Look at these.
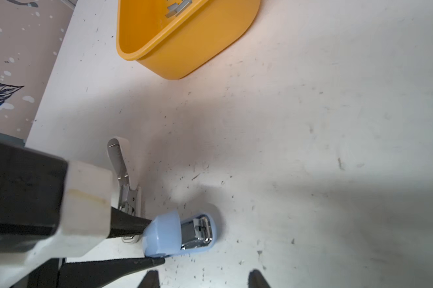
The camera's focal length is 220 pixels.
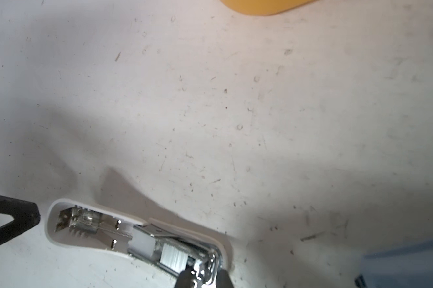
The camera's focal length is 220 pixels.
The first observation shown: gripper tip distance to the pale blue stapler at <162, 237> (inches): 2.4
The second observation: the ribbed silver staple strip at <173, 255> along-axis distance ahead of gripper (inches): 1.0
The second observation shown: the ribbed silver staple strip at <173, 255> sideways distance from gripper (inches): 0.6 to the left
